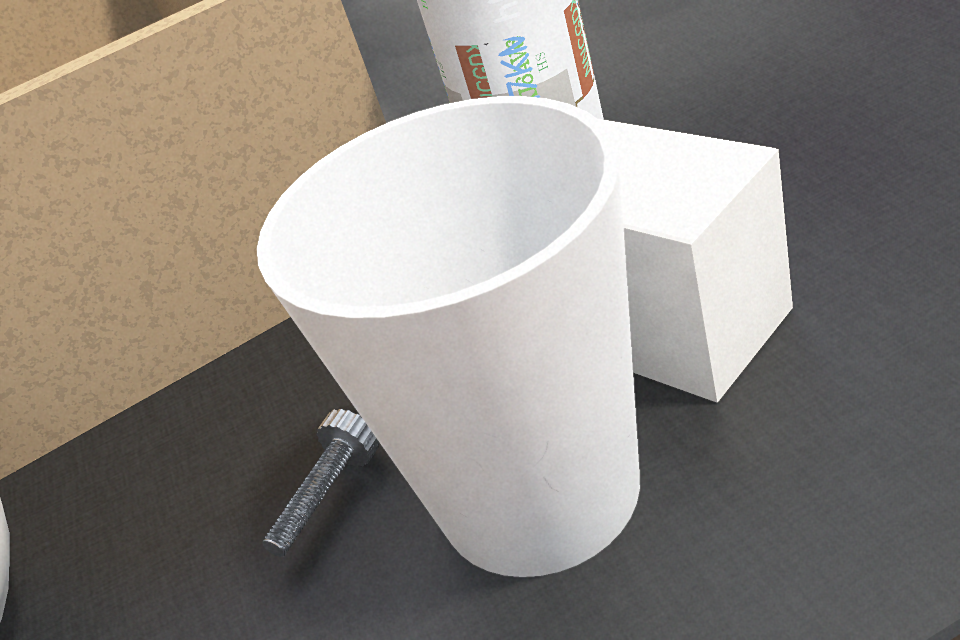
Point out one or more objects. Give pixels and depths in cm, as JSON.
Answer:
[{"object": "cup", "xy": [493, 356], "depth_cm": 20.2}]

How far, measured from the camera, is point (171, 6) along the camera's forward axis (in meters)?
0.62

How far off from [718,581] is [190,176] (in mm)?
220

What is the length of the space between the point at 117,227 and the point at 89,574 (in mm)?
115

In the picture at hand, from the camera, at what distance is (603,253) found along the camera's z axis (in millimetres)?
207

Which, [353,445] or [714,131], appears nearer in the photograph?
[353,445]

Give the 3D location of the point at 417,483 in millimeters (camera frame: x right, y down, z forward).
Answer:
(-16, 41, 248)

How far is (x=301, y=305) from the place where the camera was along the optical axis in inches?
7.99

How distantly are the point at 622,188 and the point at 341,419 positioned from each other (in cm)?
11.0

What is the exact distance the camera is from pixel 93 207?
33.2cm

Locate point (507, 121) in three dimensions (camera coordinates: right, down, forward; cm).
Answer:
(0.7, -5.0, 25.0)

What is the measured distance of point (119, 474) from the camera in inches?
13.53

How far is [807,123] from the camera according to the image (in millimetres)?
395

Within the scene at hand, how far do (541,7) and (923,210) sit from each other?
147mm

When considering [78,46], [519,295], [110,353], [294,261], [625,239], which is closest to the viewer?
[519,295]

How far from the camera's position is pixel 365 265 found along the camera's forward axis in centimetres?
26.2

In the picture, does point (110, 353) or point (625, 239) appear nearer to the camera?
point (625, 239)

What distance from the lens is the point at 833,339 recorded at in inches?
11.88
